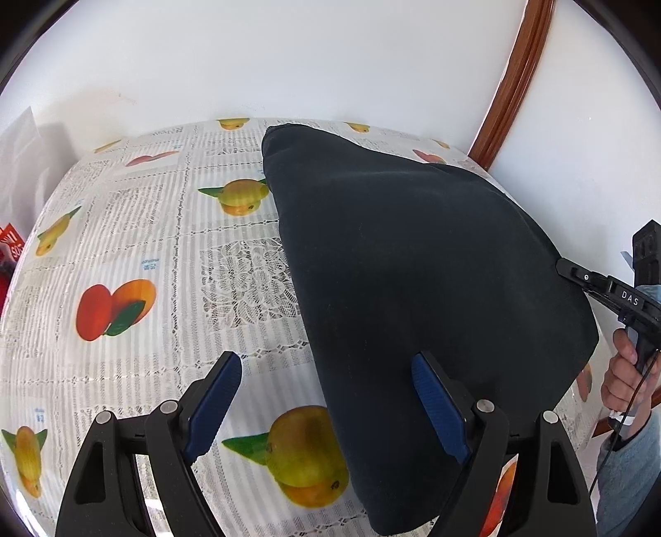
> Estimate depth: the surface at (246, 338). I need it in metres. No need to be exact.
0.15 metres
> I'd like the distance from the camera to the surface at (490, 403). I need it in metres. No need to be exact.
0.07 metres
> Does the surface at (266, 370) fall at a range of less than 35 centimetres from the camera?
yes
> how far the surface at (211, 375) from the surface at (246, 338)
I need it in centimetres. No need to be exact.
6 centimetres
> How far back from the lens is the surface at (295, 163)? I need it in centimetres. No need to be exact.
21 centimetres
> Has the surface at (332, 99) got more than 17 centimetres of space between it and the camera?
yes
